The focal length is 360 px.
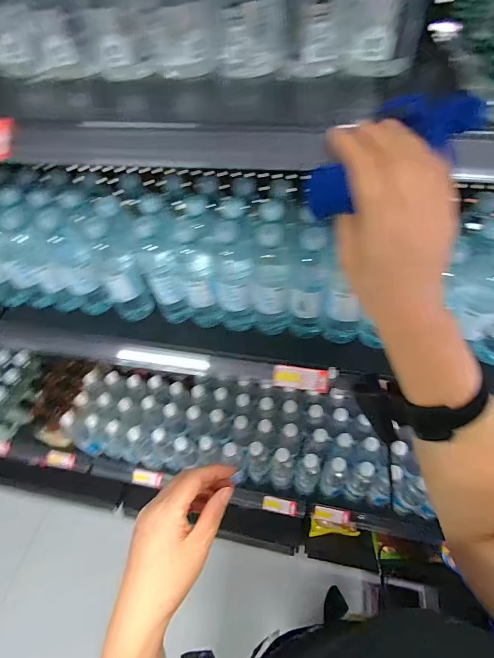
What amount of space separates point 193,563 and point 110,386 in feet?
2.682

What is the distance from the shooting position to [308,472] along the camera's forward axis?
93.9 centimetres

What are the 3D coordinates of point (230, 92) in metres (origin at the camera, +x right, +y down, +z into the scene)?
(-0.020, -0.281, 0.433)

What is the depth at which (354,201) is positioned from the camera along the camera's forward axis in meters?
0.269

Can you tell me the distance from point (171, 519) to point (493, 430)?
0.288 metres

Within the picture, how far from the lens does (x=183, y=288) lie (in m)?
0.635

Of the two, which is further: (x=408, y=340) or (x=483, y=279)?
(x=483, y=279)

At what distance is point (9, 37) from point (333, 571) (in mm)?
1482

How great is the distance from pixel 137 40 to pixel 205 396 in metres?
0.804

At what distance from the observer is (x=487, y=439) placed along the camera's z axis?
290mm

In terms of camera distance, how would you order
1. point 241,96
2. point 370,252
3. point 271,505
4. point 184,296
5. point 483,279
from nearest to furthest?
point 370,252 < point 241,96 < point 483,279 < point 184,296 < point 271,505

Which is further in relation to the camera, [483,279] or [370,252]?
[483,279]

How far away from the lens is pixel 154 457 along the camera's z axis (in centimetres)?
105.1

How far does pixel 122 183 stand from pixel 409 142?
583mm

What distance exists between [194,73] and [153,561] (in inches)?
20.13

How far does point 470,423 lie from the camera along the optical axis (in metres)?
0.294

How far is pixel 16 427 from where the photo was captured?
126.3 centimetres

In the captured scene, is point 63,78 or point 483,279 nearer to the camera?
point 63,78

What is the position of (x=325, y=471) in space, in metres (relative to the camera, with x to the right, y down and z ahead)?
(0.213, 0.389, 0.954)

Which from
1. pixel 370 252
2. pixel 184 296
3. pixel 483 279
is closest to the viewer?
pixel 370 252

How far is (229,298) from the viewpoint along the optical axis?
2.014ft

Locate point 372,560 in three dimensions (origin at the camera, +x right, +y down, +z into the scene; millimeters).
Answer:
(413, 764, 1145)

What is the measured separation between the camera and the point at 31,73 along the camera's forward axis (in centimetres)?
44.6
